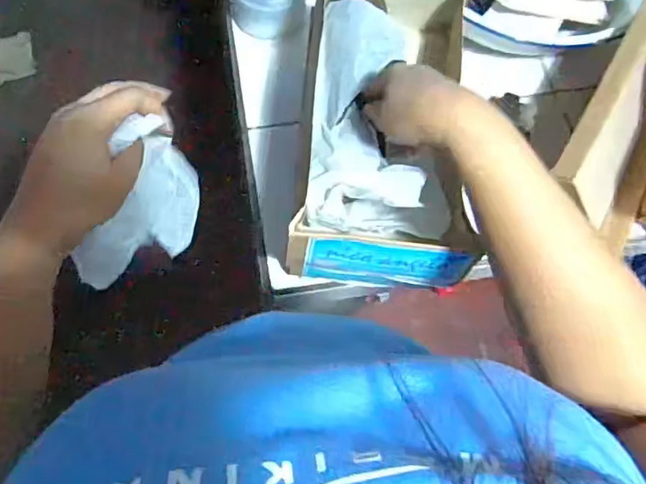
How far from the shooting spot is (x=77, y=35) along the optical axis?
183.8cm

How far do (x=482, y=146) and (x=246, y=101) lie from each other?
0.391 m

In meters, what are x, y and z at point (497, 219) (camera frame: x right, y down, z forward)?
(0.110, -0.018, 0.365)

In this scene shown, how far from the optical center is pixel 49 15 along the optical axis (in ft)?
5.739

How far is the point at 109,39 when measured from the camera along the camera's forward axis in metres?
1.908

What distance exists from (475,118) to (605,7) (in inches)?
18.56

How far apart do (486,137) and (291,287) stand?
11.97 inches

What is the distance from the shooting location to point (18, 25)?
169.2cm

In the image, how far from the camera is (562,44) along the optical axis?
0.671 metres

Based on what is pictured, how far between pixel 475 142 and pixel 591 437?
17.8 cm

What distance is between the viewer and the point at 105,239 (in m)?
0.397

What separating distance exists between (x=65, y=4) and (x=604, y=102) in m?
1.842

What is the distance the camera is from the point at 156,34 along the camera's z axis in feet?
6.434

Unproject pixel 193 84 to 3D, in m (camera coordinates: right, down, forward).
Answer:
(-0.517, -0.632, 2.050)

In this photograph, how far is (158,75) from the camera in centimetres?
204.5

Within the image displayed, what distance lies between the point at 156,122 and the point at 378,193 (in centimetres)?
17.9

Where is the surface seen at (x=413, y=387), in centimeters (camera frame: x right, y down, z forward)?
(3.7, 6.0, 25.5)

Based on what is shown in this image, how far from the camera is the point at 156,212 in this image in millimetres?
424
